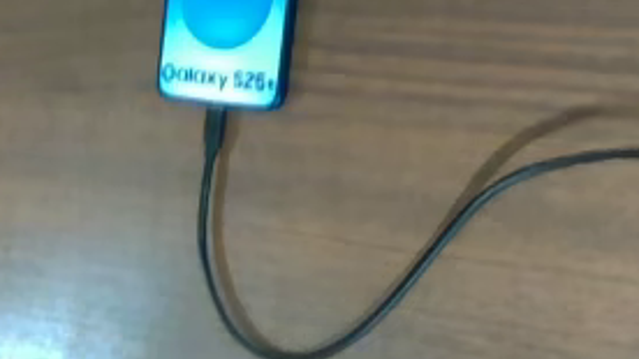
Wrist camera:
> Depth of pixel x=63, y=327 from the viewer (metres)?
Looks like 0.439 metres.
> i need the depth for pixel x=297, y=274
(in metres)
Close to 0.372 metres.
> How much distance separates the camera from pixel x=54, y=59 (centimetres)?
43.5 centimetres or so.
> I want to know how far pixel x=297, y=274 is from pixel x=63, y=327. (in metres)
Looks like 0.155 metres.
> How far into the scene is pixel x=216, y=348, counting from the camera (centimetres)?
I'd estimate 39.5 centimetres.
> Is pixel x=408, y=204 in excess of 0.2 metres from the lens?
Yes
